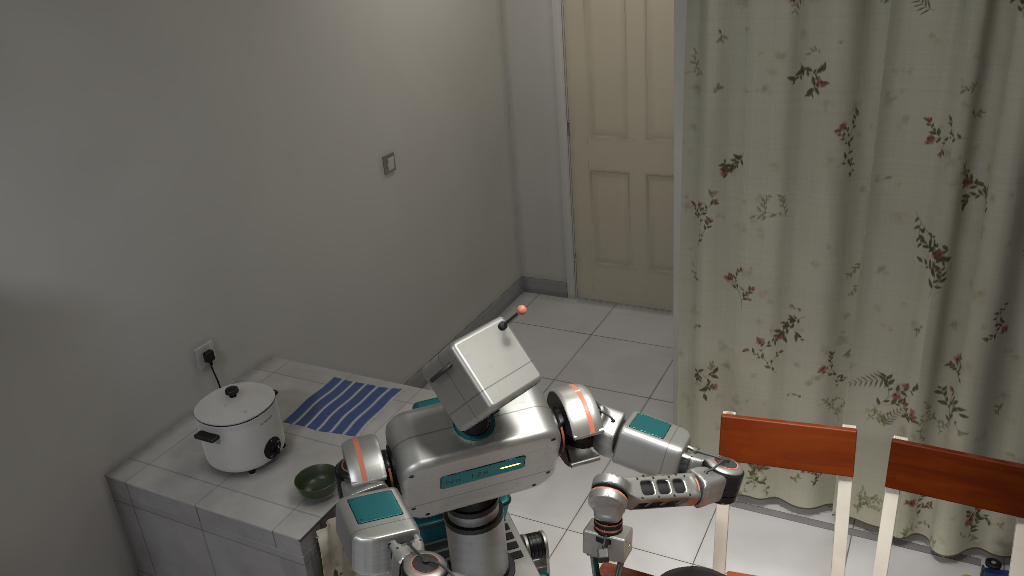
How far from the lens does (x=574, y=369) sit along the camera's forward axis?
14.562ft

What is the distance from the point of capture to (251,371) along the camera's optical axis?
325.4cm

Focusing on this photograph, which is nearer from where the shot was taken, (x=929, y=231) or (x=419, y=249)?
(x=929, y=231)

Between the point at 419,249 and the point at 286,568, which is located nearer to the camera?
the point at 286,568

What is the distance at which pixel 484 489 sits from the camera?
2.12 m

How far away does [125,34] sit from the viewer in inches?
101.89

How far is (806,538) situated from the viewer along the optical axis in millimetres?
3206

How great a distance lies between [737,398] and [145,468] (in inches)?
81.68

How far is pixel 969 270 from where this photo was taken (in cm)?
265.3

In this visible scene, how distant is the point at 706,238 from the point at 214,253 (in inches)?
67.98

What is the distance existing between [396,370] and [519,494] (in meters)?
0.96

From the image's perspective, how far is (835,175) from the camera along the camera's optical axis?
8.926ft

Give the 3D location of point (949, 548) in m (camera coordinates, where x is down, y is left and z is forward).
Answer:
(0.909, -1.527, 2.991)

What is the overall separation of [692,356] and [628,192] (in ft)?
5.62

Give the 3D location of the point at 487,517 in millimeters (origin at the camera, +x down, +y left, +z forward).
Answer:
(605, 65, 2258)

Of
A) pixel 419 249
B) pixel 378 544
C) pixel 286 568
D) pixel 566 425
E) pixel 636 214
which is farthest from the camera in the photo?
pixel 636 214

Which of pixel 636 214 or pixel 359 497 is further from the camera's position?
pixel 636 214

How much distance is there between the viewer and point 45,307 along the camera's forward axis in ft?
8.10

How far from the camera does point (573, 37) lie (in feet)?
14.80

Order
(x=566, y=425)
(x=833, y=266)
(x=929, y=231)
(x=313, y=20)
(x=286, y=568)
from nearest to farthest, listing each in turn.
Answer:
1. (x=566, y=425)
2. (x=286, y=568)
3. (x=929, y=231)
4. (x=833, y=266)
5. (x=313, y=20)

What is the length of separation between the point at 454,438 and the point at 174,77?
160.0 cm

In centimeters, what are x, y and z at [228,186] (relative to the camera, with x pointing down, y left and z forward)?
(-36.0, 100.6, 303.9)

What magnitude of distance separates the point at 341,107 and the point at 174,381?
1.31 meters
